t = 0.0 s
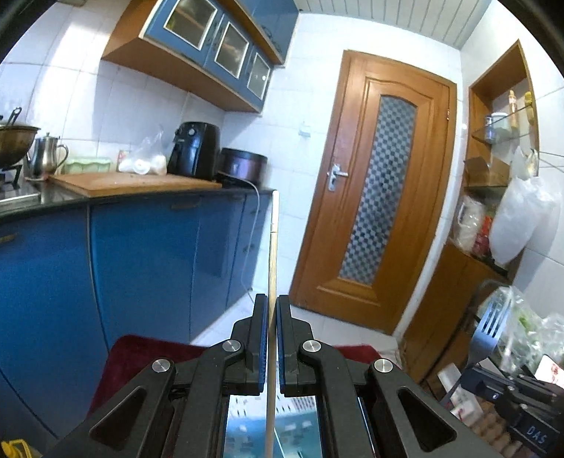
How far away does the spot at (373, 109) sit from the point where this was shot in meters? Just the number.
1.26

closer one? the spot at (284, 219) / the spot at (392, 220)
spot at (392, 220)

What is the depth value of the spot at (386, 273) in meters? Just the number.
1.42

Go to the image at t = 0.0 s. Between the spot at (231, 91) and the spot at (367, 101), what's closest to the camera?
spot at (231, 91)

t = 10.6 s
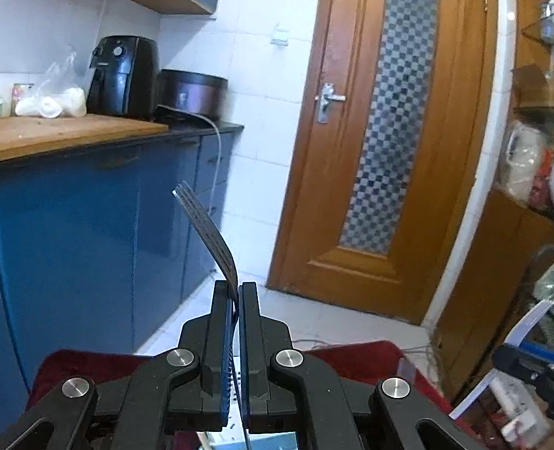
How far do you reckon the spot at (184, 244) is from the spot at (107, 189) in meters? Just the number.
0.60

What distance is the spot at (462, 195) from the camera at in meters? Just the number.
1.42

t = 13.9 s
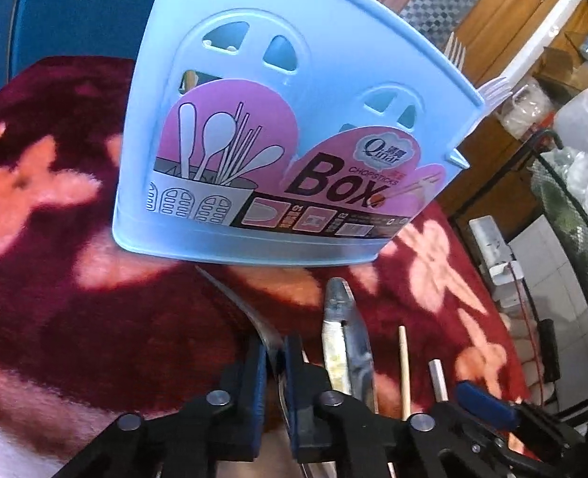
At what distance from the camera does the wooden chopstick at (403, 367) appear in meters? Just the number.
0.15

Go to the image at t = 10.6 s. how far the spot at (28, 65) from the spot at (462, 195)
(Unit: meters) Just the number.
1.84

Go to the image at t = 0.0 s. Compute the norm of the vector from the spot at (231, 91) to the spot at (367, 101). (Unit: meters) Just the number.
0.86

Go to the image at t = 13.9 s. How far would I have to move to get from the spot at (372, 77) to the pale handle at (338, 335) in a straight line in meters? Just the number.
0.12

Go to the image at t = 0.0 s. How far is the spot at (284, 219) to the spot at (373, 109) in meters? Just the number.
0.98

